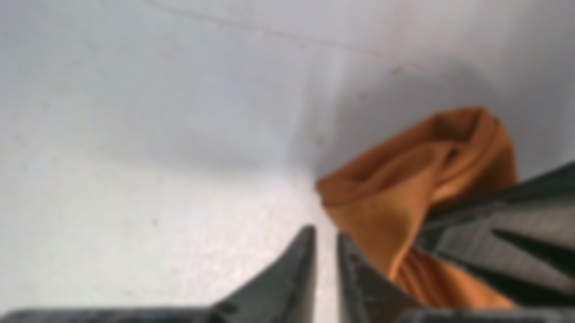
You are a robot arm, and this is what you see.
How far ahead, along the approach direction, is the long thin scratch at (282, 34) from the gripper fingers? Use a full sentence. Ignoring sideways offset, the long thin scratch at (282, 34) is ahead of the fingertips along the tool axis by 3 inches.
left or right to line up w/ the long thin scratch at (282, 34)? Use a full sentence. From the hand's current position, the long thin scratch at (282, 34) is to the left.
